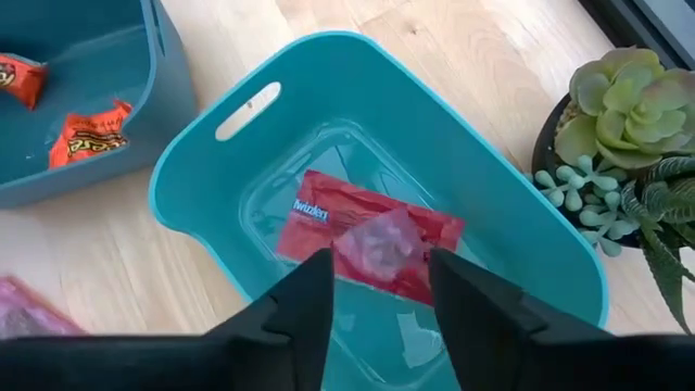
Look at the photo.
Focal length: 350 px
from the fingertips, is the small potted succulent at [630, 109] under 300 millimeters away
Yes or no? Answer: yes
From where this photo was taken, how far away is the teal bowl at [218, 142]? (Unit: mm) No need to be exact. Digits only. Answer: 199
Would the gripper have to move left or right to meet the teal bowl at [218, 142]? Answer: left
